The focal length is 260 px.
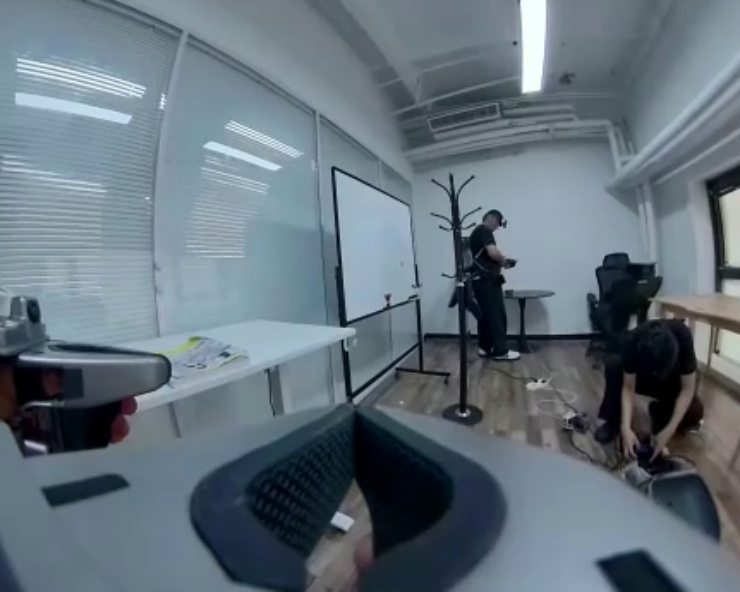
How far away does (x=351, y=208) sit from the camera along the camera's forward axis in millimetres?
1448

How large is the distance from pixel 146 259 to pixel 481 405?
2239mm

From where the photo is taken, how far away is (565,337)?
2.865 m

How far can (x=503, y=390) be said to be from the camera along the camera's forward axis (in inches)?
79.94

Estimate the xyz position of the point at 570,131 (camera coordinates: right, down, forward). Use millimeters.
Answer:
(2397, -1885, 2278)

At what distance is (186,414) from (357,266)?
114.1cm

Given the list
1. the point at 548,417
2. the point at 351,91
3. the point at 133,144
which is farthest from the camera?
the point at 351,91

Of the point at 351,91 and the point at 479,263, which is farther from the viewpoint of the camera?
the point at 479,263

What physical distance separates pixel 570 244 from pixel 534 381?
5.998ft

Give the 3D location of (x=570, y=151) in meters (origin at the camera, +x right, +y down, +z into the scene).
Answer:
(2.572, -1.772, 2.541)

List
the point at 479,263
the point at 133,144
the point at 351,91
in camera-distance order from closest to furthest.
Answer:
the point at 133,144
the point at 351,91
the point at 479,263

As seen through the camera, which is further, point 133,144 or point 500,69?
point 500,69

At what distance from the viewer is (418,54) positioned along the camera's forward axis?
1.999 meters

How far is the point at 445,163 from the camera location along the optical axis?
130.70 inches

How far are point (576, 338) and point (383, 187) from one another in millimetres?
3005

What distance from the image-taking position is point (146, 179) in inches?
29.90

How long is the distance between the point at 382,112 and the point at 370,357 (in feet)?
8.982

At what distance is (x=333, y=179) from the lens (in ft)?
4.345

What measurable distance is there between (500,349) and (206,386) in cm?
283.7

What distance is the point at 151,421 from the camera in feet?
2.539

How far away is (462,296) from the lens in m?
1.661

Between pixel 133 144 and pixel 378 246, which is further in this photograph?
pixel 378 246

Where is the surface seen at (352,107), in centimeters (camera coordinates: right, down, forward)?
(-14.5, -177.1, 207.5)
